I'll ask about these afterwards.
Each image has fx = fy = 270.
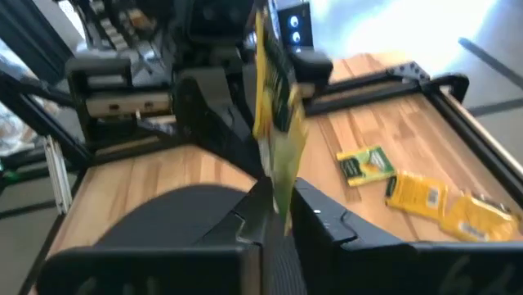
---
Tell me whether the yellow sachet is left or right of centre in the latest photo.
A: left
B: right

B

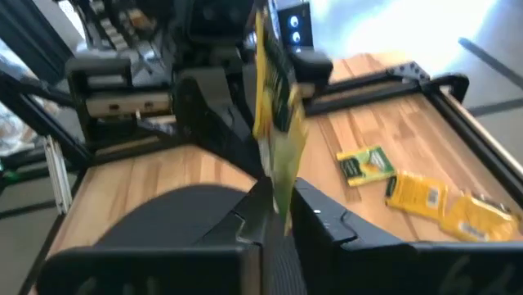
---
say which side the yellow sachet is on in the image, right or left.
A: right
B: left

A

